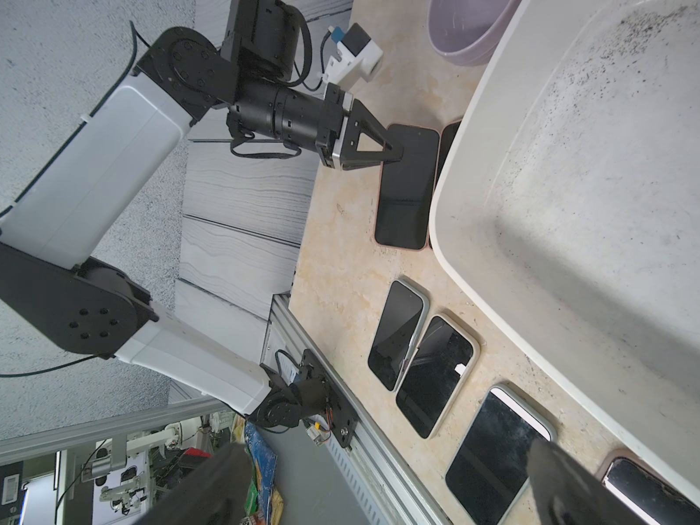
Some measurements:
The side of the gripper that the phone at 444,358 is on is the right.
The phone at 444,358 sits 367 mm from the camera.
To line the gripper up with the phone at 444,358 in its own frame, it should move 64 mm right and 162 mm down.
